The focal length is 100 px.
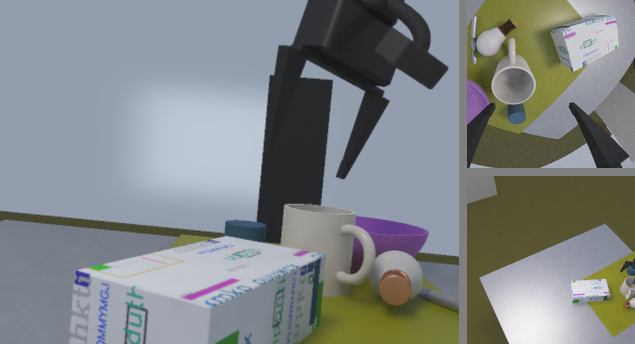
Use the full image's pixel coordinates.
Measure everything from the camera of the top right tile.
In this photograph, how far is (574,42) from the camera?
160mm

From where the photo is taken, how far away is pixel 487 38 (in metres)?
0.11

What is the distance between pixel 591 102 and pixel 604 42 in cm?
26.9

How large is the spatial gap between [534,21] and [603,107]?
1988 mm

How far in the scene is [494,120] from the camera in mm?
249

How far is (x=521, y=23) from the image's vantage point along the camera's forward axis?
6.18 inches

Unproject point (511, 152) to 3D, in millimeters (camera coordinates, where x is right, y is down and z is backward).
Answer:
(-924, 1750, -1861)

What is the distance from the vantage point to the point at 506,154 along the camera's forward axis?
6.141 feet

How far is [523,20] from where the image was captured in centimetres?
15.5

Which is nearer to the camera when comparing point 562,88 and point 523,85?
point 523,85

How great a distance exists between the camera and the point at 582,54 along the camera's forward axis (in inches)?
7.06

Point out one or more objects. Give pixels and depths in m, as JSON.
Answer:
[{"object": "mug", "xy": [513, 79], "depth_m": 0.205}, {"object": "cylinder", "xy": [516, 113], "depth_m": 0.212}, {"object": "box", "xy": [585, 40], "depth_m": 0.165}, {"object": "bulb", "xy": [494, 38], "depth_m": 0.119}]

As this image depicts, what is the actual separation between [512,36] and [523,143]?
2.15 metres

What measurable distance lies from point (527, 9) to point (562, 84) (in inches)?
8.22

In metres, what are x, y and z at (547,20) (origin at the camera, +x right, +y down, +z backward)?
(-0.001, -0.133, -0.172)

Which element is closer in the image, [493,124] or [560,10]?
[560,10]

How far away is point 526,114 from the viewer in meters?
0.28
